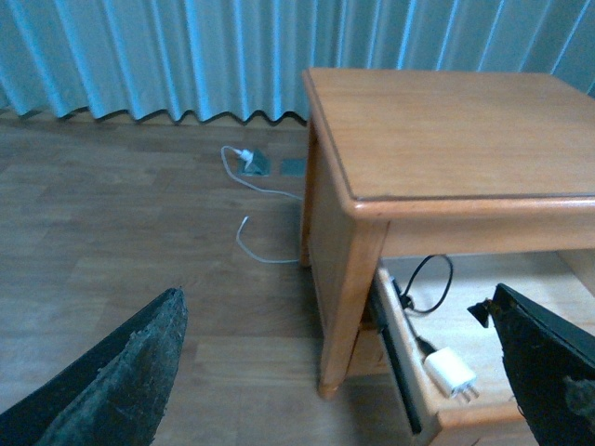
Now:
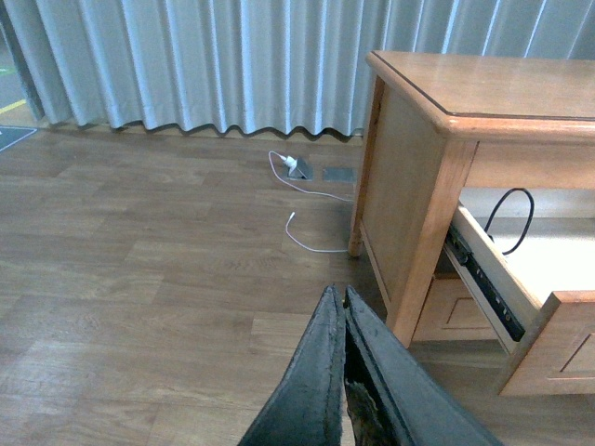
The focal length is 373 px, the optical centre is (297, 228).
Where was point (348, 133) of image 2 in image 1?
[307, 118]
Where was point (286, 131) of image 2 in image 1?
[244, 117]
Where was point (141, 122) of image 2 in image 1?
[88, 109]
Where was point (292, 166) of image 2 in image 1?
[248, 160]
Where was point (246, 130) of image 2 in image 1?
[202, 117]
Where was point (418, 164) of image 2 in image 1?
[339, 224]
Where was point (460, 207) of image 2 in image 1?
[379, 272]
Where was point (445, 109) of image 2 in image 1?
[352, 189]
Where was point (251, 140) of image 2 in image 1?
[207, 128]
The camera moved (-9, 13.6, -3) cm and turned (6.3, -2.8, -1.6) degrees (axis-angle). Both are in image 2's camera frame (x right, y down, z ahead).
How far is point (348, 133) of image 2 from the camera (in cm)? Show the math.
Match in image 1: (307, 118)
Lens distortion: small
Without the rotation = (307, 118) rotated by (-6.3, 2.8, 1.6) degrees = (327, 162)
Shift in y = 162 − 133 = 29 px
Pixels from centre = 162 − 228 = -66 px
Depth = (focal length × move down − pixels from centre × move ahead) ÷ shift = (373 × 13.6 − (-66) × (-3)) ÷ 29 = (5072.8 − 198) ÷ 29 = 4874.8 ÷ 29 = 168.1 cm
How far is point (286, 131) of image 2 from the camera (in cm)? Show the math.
Match in image 1: (244, 117)
Lens distortion: small
Without the rotation = (244, 117) rotated by (-6.3, 2.8, 1.6) degrees = (266, 160)
Shift in y = 160 − 131 = 29 px
Pixels from centre = 160 − 228 = -68 px
Depth = (focal length × move down − pixels from centre × move ahead) ÷ shift = (373 × 13.6 − (-68) × (-3)) ÷ 29 = (5072.8 − 204) ÷ 29 = 4868.8 ÷ 29 = 167.9 cm
